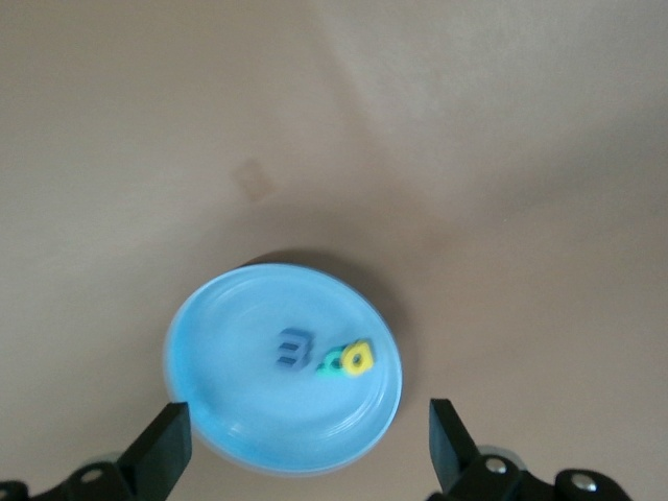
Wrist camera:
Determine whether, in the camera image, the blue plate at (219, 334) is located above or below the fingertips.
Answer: above
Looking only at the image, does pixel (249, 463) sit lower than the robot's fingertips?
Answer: yes
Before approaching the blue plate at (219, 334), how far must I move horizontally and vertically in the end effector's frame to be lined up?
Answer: 0.09 m left; 0.02 m down
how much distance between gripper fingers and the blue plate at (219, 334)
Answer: about 0.21 m
